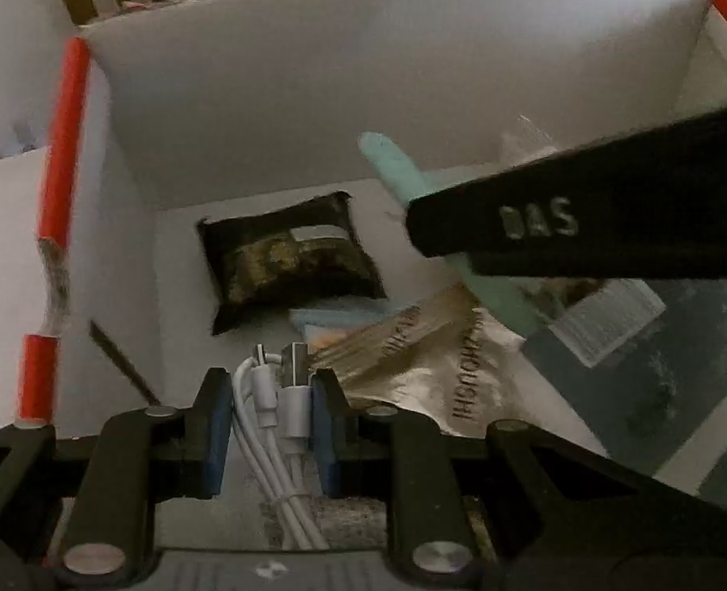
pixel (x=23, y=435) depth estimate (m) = 0.08
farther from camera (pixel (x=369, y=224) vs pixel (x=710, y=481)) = pixel (x=369, y=224)
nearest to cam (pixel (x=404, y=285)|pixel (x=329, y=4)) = pixel (x=329, y=4)
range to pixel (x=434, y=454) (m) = 0.09
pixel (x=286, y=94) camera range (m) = 0.22
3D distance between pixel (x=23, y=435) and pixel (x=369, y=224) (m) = 0.20
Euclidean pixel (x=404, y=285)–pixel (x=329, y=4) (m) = 0.12
